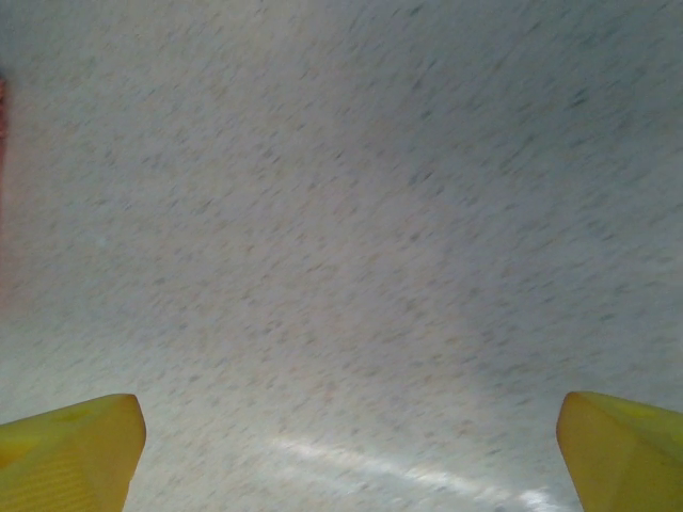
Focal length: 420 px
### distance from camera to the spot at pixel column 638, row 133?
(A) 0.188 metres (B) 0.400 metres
(A) 0.188 metres

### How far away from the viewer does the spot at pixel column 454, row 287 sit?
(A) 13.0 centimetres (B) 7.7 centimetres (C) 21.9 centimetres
(C) 21.9 centimetres

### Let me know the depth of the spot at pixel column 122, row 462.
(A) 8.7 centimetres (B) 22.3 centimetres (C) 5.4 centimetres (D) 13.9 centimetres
(A) 8.7 centimetres

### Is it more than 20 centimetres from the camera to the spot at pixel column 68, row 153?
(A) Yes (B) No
(A) Yes

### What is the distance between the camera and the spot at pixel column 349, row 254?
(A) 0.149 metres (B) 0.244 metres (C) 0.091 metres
(B) 0.244 metres

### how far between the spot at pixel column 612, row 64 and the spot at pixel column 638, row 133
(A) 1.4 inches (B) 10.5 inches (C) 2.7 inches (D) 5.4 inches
(A) 1.4 inches

